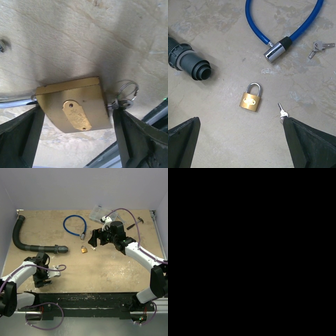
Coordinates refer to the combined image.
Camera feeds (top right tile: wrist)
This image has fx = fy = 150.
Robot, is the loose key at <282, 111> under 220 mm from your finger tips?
yes
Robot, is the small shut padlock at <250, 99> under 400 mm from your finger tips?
yes
